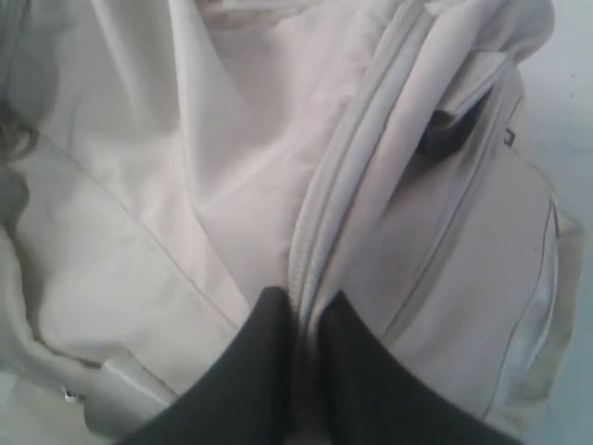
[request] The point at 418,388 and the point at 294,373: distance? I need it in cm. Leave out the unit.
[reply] 3.7
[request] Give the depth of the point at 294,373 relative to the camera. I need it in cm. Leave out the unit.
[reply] 10.3
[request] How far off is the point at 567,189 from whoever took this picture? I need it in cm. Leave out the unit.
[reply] 38.6
